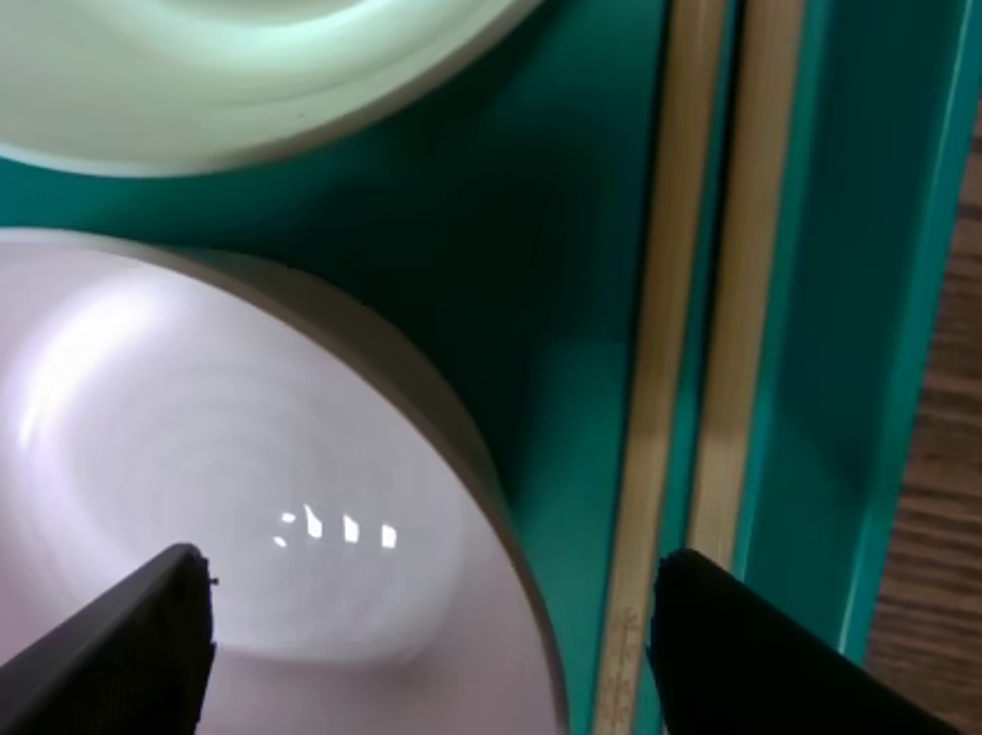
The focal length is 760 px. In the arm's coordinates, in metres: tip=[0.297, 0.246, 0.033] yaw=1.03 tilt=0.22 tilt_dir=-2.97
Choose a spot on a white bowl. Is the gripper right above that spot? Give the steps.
White bowl: at (29, 404)
Spot straight below the gripper: (459, 467)
Gap right in the picture ≈ -0.075 m
Gap up in the picture ≈ 0.009 m
Picture right, in the arm's axes = (cos(yaw), sin(yaw)) = (cos(1.03), sin(1.03)) = (0.515, 0.857)
Picture up, in the arm's axes = (-sin(yaw), cos(yaw)) = (-0.857, 0.515)
Move = gap right × picture right + gap up × picture up = -0.075 × (0.515, 0.857) + 0.009 × (-0.857, 0.515) = (-0.046, -0.060) m
Goal = tip + move = (0.297, 0.246) + (-0.046, -0.060) = (0.251, 0.186) m
Length of the move = √((-0.046)² + (-0.060)²) = 0.076 m
Lined up (within 0.02 m)? 0.076 ≥ 0.02, so no
